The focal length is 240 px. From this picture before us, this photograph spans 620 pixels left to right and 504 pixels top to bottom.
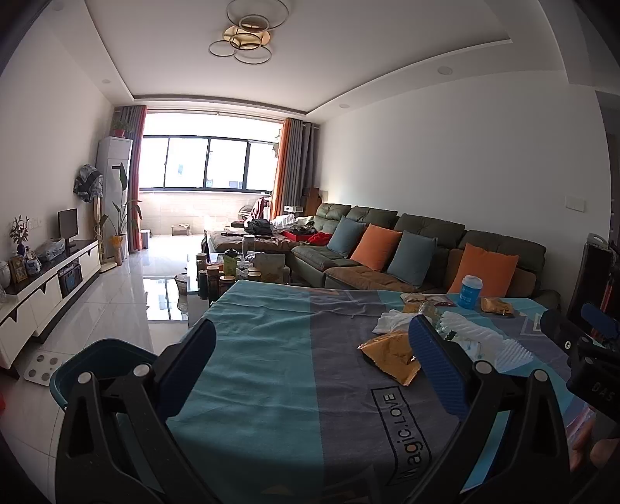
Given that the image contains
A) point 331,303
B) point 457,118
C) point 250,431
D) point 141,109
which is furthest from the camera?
point 141,109

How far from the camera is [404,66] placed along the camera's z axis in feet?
5.559

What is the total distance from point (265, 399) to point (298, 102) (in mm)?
3788

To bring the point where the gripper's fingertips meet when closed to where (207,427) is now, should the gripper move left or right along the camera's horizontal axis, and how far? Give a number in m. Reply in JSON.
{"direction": "left", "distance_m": 0.096}

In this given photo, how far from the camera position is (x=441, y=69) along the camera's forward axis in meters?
1.446

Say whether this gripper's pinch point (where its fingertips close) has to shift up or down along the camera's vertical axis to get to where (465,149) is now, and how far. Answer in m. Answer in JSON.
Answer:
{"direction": "up", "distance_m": 0.925}

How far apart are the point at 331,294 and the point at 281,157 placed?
3.682 metres

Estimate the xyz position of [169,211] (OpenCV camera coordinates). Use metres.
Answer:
(-2.890, -0.807, 4.197)

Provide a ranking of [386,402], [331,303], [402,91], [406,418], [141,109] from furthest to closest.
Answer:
[141,109], [402,91], [331,303], [386,402], [406,418]

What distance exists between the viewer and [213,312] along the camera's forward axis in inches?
14.83

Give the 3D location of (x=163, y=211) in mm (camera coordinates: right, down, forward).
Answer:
(-3015, -814, 4135)

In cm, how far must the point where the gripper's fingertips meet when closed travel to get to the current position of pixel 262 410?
14.8

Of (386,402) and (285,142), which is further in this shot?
(285,142)

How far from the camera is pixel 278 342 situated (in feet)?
1.059

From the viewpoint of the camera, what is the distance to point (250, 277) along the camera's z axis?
111.2 centimetres

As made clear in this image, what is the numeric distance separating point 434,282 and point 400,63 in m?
2.082

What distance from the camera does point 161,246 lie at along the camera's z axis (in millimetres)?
3509

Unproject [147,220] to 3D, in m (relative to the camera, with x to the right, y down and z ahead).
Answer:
(-3.353, -0.635, 4.009)

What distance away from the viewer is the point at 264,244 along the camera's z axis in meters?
2.514

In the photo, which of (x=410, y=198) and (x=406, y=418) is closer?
(x=406, y=418)

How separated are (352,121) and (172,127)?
3.418 m

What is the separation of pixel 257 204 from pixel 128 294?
2.637 metres

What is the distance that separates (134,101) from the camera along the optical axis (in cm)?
227.3

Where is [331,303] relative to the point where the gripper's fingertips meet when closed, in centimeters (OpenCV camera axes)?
(4.2, 7.1, 34.5)

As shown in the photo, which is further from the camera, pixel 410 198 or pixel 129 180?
pixel 129 180

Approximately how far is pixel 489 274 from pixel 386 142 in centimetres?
201.0

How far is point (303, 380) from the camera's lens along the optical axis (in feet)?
0.820
